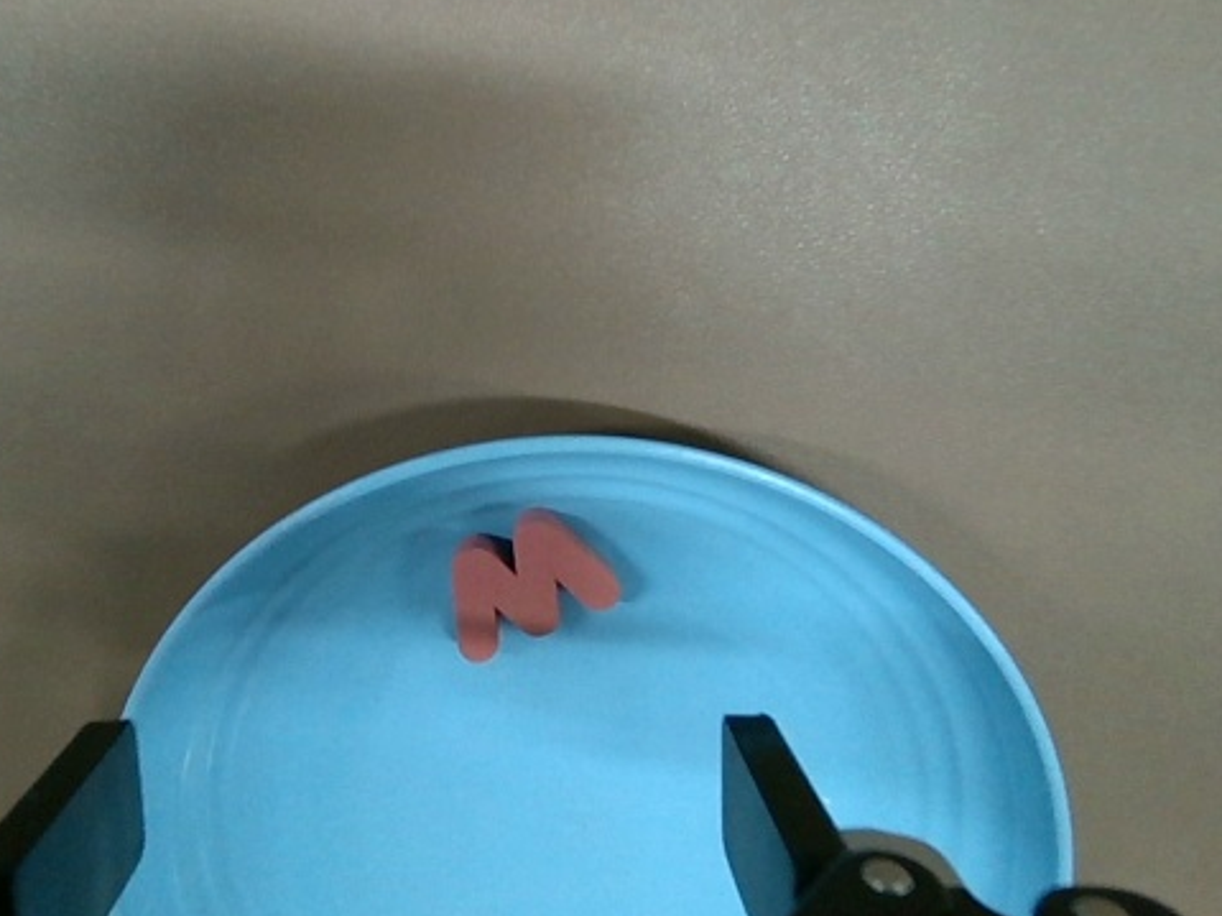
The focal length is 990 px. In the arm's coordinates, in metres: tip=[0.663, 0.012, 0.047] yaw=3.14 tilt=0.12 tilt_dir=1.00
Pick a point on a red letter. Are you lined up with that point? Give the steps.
Red letter: at (529, 588)
Where the gripper would land: (457, 612)
Offset right in the picture ≈ 0.015 m
Offset up in the picture ≈ 0.006 m
Picture right, in the arm's axes = (cos(yaw), sin(yaw)) = (cos(3.14), sin(3.14)) = (-1.000, 0.002)
Picture up, in the arm's axes = (-sin(yaw), cos(yaw)) = (-0.002, -1.000)
Move = offset right × picture right + offset up × picture up = 0.015 × (-1.000, 0.002) + 0.006 × (-0.002, -1.000) = (-0.015, -0.006) m
New position = tip + move = (0.663, 0.012) + (-0.015, -0.006) = (0.648, 0.006) m
Length of the move = √((-0.015)² + (-0.006)²) = 0.016 m
Lined up (within 0.02 m)? 0.016 < 0.02, so yes
